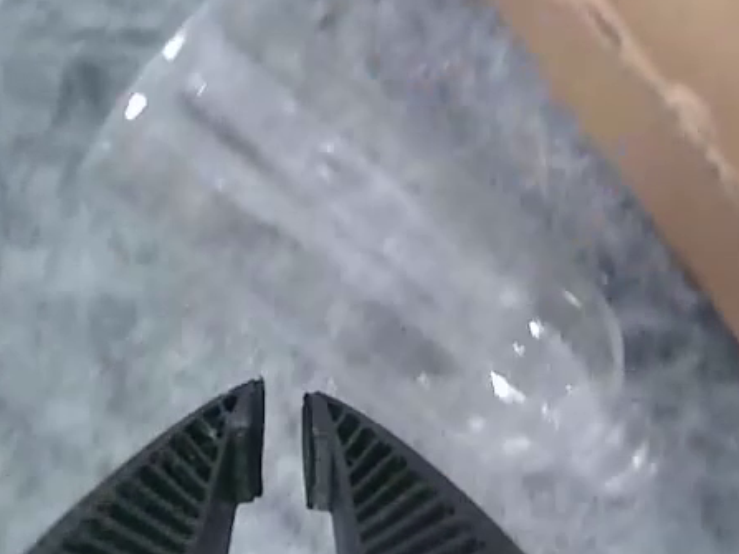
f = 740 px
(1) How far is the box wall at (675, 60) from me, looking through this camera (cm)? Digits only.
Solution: 16
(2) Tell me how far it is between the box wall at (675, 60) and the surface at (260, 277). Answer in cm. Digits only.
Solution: 10
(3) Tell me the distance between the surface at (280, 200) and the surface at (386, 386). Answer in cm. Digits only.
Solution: 5
